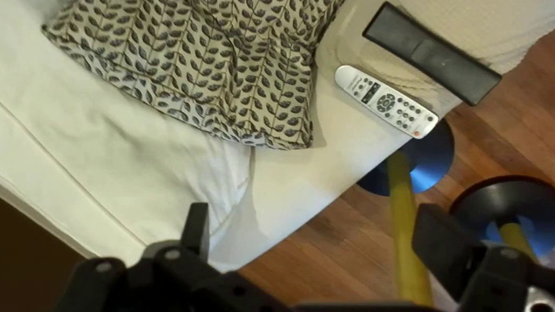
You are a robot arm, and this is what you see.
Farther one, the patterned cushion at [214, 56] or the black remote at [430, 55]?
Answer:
The patterned cushion
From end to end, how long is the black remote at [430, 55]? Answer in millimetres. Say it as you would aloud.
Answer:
One hundred eighty-seven millimetres
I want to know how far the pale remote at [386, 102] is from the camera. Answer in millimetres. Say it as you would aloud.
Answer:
Five hundred seventy millimetres
